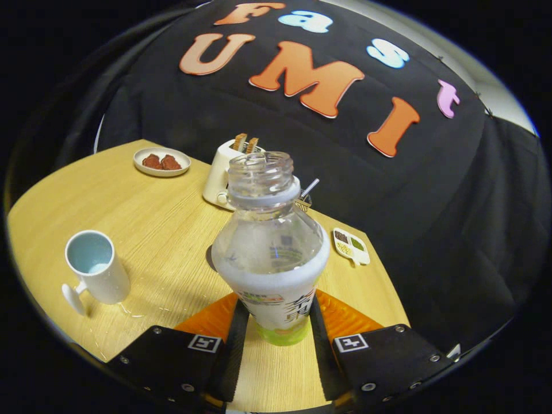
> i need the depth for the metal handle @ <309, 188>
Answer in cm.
approximately 58.2 centimetres
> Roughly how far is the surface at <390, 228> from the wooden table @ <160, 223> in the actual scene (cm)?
approximately 89.4 centimetres
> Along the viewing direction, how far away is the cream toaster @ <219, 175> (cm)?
approximately 42.2 centimetres
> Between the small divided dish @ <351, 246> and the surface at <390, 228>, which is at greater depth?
the surface at <390, 228>
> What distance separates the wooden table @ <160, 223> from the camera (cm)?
approximately 35.2 centimetres
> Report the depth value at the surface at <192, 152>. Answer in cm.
approximately 70.4 centimetres
